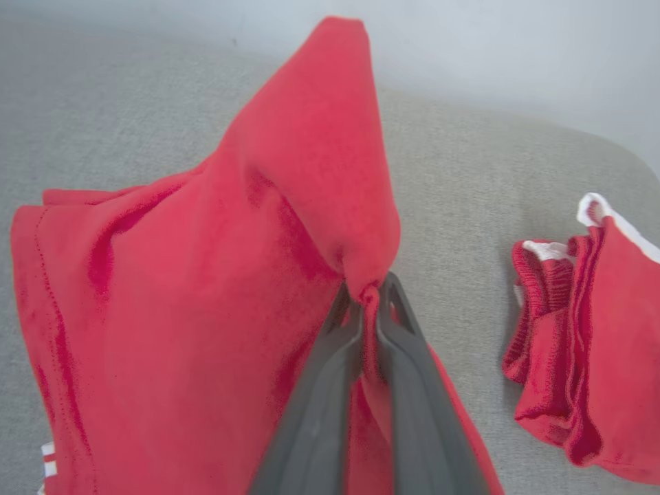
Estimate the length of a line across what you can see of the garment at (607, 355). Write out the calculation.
Actual size ≈ 15.0 cm
Opposite edges: (598, 464), (620, 215)
Size in pixels = √((620 - 598)² + (464 - 215)²) = 250 px
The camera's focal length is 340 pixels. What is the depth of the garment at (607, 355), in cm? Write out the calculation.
Distance from the camera = focal length · actual size / size in pixels = 340 · 15.0 / 250 = 20.4 cm
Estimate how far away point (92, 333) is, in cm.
16.6
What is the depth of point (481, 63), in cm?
40.2
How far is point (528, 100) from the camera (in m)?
0.441
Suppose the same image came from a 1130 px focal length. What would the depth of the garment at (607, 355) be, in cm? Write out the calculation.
Distance from the camera = focal length · actual size / size in pixels = 1130 · 15.0 / 250 = 67.8 cm
